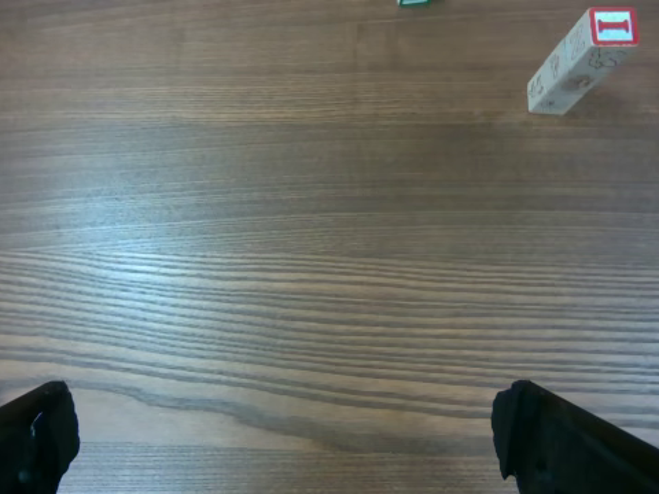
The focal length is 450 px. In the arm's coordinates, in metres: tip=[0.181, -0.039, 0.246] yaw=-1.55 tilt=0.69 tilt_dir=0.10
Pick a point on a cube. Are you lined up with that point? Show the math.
Cube: pixel (600, 41)
Where the gripper would land if lowered vertically: (314, 369)
Gap right in the image ≈ 0.191 m
Gap up in the image ≈ 0.212 m
Image right, in the arm's axes = (cos(yaw), sin(yaw)) = (cos(-1.55), sin(-1.55)) = (0.021, -1.000)
Image up, in the arm's axes = (-sin(yaw), cos(yaw)) = (1.000, 0.021)
Move = gap right × image right + gap up × image up = 0.191 × (0.021, -1.000) + 0.212 × (1.000, 0.021) = (0.216, -0.187) m
Target = tip + move = (0.181, -0.039) + (0.216, -0.187) = (0.397, -0.226) m
Distance to move = √(0.216² + (-0.187)²) = 0.286 m
Lined up (within 0.02 m)? 0.286 ≥ 0.02, so no
